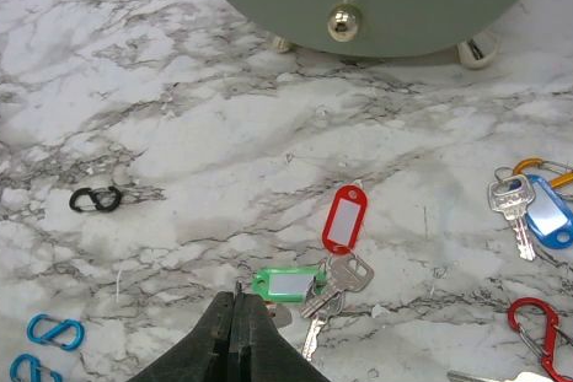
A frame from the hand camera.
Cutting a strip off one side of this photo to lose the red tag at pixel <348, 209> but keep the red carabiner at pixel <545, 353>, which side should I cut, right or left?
left
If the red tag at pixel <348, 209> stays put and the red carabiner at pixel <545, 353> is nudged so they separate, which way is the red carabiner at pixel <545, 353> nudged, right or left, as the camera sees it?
right
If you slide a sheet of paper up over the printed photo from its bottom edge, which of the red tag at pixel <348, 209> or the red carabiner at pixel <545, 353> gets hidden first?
the red carabiner
